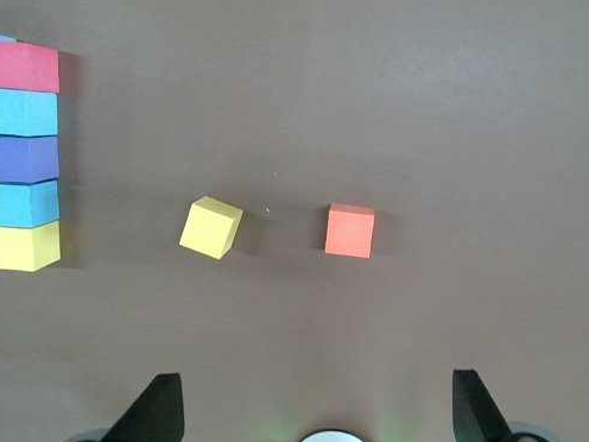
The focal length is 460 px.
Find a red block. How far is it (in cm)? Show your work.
Position in the image: (14, 64)
Endpoints: (19, 88), (24, 43)
Size in the image = sqrt((24 - 19)^2 + (88 - 43)^2) = 45 px
True size: about 5.7 cm
Distance from the camera = focal length * true size / size in the image = 460 * 5.7 / 45 = 58.3 cm
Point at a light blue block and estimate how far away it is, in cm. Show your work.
Position in the image: (14, 112)
Endpoints: (18, 134), (21, 90)
Size in the image = sqrt((21 - 18)^2 + (134 - 90)^2) = 44 px
True size: about 5.8 cm
Distance from the camera = focal length * true size / size in the image = 460 * 5.8 / 44 = 60.6 cm
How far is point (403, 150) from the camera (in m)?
0.662
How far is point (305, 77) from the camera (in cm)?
64.4
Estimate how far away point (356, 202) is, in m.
0.679
